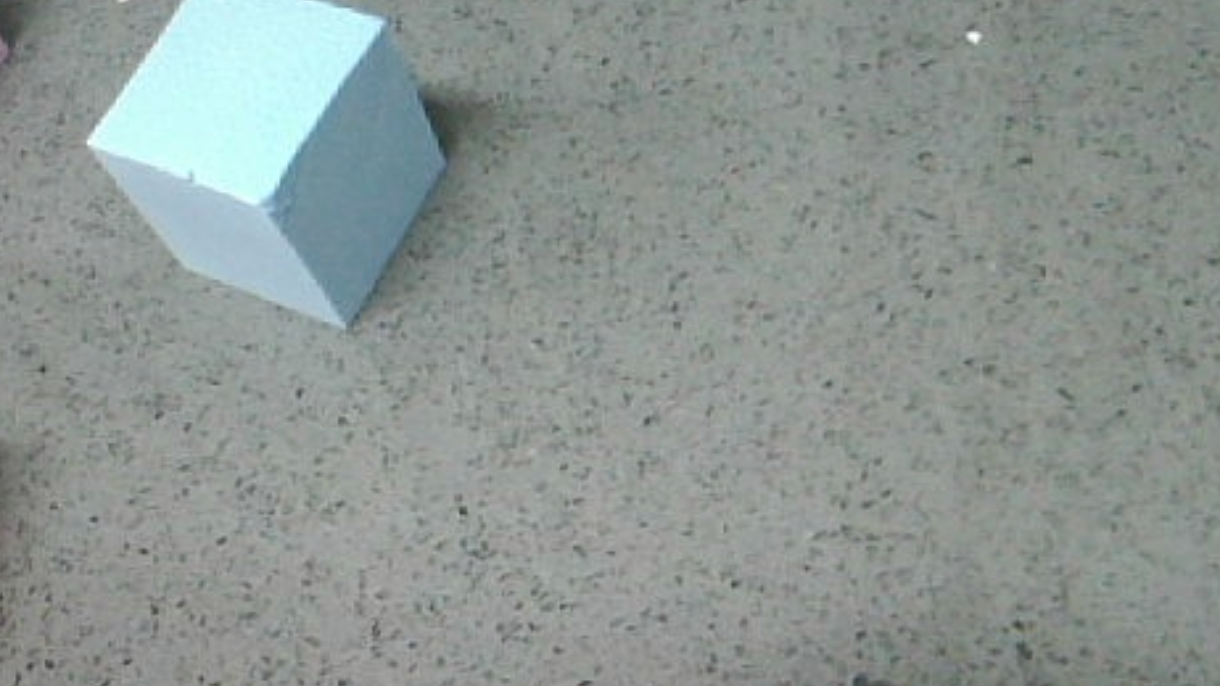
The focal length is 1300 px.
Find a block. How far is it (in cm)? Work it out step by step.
Pixel: (268, 138)
Endpoints: (144, 61), (412, 218)
Size in pixels = √((412 − 144)² + (218 − 61)²) = 311 px
Physical size ≈ 8.3 cm
Depth = focal length × physical size / size in pixels = 1300 × 8.3 / 311 = 34.7 cm
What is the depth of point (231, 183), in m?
0.313
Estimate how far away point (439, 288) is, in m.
0.361
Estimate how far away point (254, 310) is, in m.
0.373
